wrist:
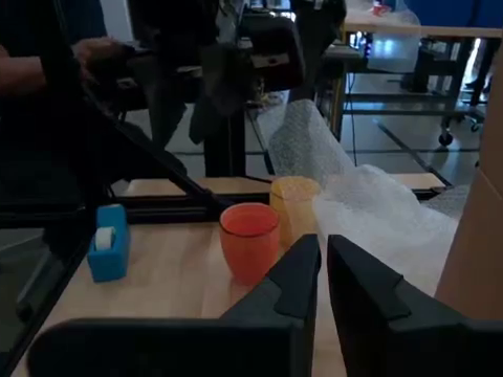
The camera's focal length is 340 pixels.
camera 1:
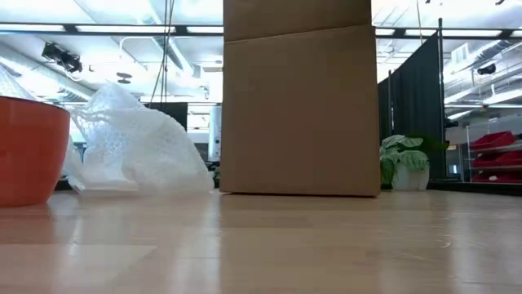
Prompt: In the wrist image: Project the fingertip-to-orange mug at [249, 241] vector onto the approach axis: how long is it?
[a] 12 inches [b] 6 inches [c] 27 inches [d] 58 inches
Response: a

